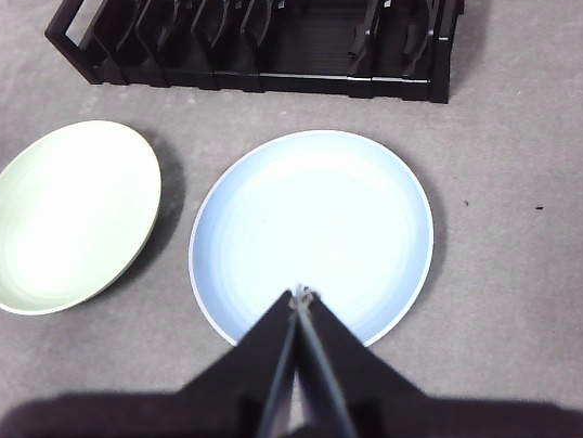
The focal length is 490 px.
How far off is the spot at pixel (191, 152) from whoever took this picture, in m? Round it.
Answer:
0.49 m.
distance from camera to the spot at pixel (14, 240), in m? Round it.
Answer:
0.50 m.
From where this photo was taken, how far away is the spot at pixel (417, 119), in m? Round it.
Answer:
0.43 m.
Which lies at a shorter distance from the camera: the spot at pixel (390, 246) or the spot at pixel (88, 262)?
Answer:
The spot at pixel (390, 246).
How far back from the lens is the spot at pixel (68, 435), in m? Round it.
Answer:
0.05 m.
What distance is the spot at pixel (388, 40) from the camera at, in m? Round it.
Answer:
0.47 m.
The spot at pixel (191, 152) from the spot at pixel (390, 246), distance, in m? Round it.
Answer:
0.22 m.
